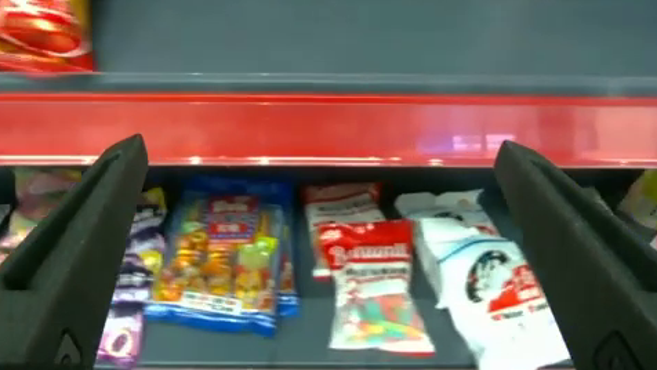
<question>The spot at 144,351 from the spot at 244,93, distance? Measure in cm. Format: JSON</question>
<answer>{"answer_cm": 40}</answer>
<question>The spot at 541,334 from the spot at 631,71, distance? Measure in cm. Format: JSON</question>
<answer>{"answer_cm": 37}</answer>
<question>The spot at 432,193 from the spot at 314,102, distance? Measure in cm. Format: JSON</question>
<answer>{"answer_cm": 46}</answer>
